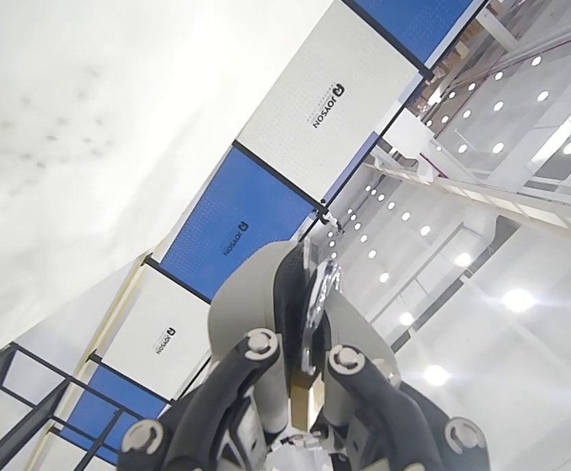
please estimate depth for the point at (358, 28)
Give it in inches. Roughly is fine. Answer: 105 inches
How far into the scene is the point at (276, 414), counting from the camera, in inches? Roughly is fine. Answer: 4 inches
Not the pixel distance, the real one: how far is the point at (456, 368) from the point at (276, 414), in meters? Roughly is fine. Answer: 6.01 meters
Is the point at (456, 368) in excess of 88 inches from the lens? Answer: yes
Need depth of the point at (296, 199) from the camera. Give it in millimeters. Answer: 3061 millimeters
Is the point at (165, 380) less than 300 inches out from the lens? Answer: yes
